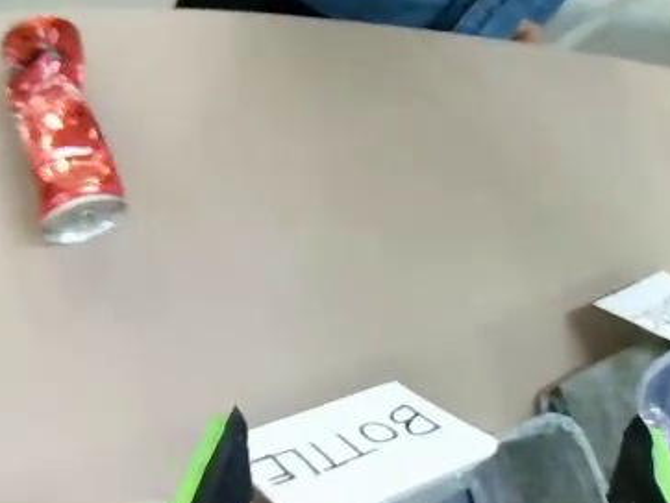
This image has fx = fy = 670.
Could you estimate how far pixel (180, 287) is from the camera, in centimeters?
40.5

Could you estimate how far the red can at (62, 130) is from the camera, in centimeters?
35.3

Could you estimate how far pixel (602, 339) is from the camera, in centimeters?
58.3

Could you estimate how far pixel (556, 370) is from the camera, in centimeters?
54.0

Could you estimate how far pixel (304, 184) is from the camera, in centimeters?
47.8

